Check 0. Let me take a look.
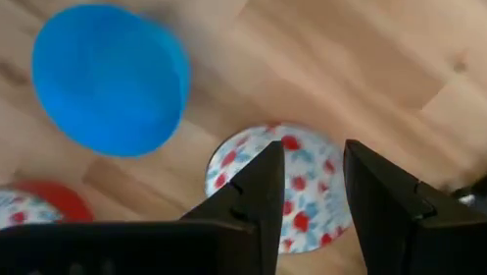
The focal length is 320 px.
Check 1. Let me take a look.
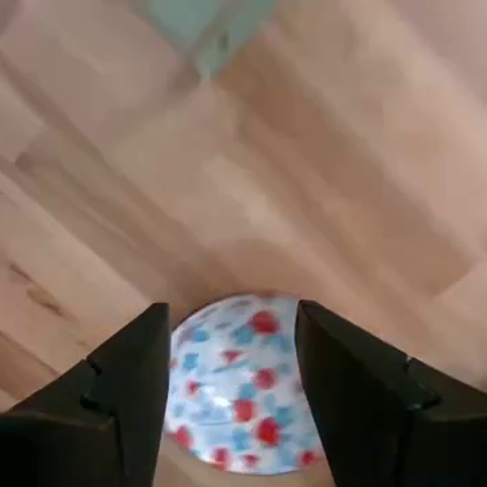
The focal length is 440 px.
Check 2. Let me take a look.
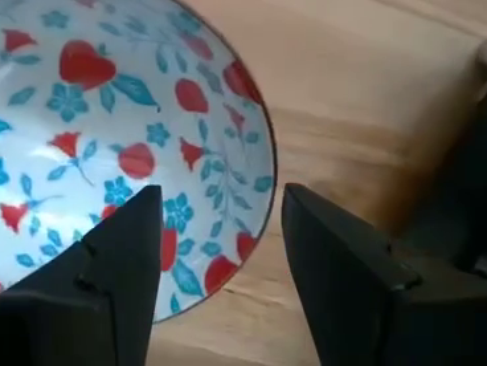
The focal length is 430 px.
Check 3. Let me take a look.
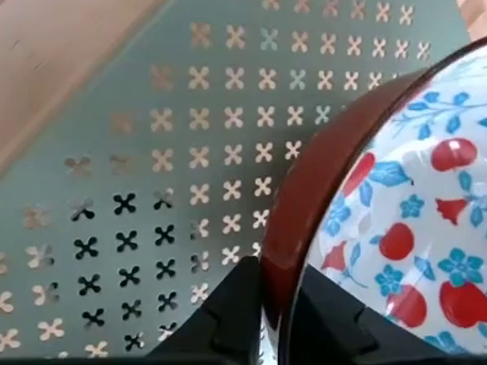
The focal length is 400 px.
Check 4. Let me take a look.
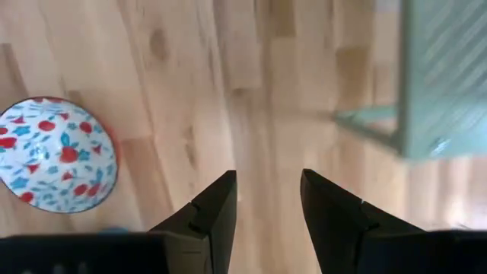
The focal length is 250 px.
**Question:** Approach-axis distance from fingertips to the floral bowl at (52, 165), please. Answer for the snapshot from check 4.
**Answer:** 156 mm

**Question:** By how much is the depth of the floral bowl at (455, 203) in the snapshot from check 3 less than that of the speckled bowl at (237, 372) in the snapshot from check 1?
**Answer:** 154 mm

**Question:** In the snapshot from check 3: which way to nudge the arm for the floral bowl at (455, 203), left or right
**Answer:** right

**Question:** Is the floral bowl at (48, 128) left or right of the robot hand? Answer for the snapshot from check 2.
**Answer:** left

